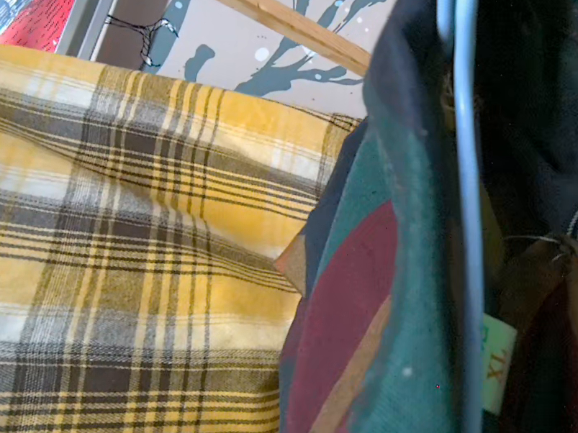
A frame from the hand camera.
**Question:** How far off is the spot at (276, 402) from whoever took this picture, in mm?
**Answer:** I'd say 358 mm.

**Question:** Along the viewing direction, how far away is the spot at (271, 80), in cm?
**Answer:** It's 73.4 cm away.

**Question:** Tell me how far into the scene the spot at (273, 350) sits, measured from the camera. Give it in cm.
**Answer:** Around 35.9 cm.

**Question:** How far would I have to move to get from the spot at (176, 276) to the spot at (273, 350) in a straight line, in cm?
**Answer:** It's about 8.7 cm.

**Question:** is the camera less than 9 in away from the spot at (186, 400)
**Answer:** nope

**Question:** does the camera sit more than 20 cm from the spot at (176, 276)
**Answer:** yep

